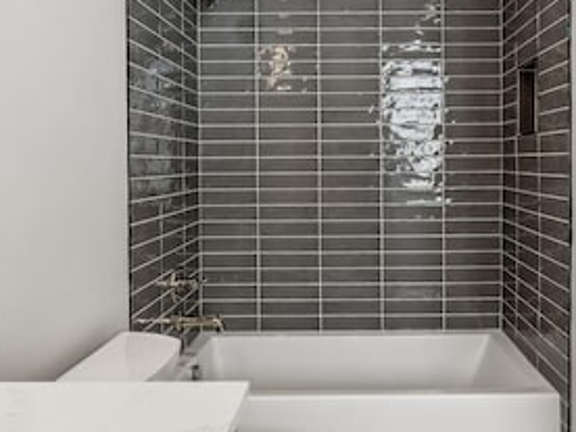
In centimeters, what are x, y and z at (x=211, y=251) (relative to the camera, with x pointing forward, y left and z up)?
(330, 32, -15)

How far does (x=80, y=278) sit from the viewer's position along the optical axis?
1.91m

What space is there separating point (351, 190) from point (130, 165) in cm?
120

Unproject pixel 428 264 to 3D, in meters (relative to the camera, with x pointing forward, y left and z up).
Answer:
(3.23, -0.62, -0.21)

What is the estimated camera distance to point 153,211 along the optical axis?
257 centimetres

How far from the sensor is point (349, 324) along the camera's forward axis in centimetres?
327

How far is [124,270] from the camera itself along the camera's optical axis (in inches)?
88.8

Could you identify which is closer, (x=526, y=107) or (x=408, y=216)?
(x=526, y=107)

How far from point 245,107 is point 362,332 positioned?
1095 millimetres

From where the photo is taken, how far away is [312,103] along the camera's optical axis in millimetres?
3219

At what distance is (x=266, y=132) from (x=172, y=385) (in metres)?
2.16

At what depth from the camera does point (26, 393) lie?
3.90ft

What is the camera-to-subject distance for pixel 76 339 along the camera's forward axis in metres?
1.88

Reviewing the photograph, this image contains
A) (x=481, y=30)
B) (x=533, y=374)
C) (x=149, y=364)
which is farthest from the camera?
(x=481, y=30)

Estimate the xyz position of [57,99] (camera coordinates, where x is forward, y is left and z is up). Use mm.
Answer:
(1773, 526, 271)

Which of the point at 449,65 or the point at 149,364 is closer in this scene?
the point at 149,364

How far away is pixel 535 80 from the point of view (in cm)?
261

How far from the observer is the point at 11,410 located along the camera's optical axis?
1.12 metres

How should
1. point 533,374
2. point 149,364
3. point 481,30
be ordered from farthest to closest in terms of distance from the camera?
point 481,30 > point 533,374 > point 149,364

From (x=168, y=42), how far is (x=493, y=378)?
181 centimetres

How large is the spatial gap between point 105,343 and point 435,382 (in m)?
1.62

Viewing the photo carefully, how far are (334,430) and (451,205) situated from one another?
1186mm

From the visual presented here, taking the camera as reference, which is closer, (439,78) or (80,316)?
(80,316)
